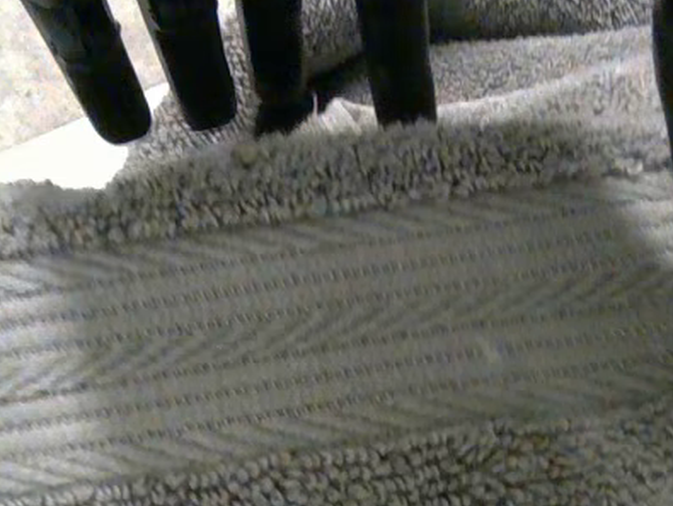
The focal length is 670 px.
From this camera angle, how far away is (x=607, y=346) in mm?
119

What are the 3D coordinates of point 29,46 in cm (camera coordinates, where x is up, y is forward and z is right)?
(18.5, 63.6, -27.5)

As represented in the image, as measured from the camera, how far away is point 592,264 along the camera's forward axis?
0.124m

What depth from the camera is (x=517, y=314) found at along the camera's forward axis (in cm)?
12.3

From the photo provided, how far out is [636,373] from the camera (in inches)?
4.62

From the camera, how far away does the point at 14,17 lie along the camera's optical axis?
62.5 centimetres

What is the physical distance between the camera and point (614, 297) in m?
0.122

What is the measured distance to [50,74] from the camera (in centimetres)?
65.0

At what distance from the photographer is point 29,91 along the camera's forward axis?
0.645 m

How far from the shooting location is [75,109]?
0.666 m
